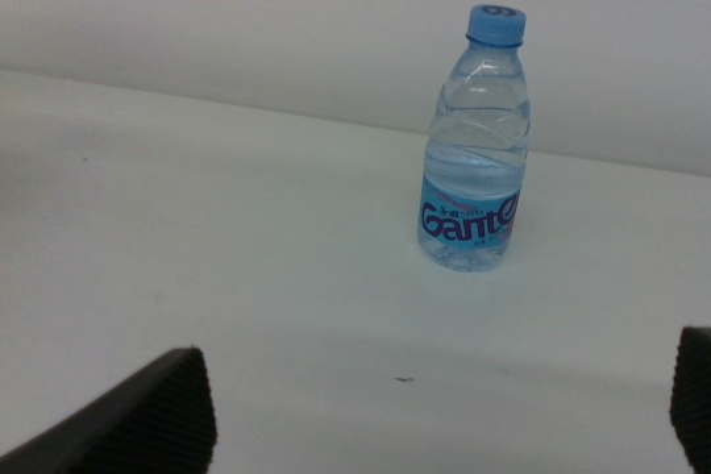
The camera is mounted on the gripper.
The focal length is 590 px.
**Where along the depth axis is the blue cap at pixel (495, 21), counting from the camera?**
30.2 cm

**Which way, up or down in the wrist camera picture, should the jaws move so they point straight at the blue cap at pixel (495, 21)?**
up

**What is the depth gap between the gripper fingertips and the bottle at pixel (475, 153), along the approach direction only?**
23.8 cm

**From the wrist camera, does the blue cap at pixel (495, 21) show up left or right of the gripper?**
right

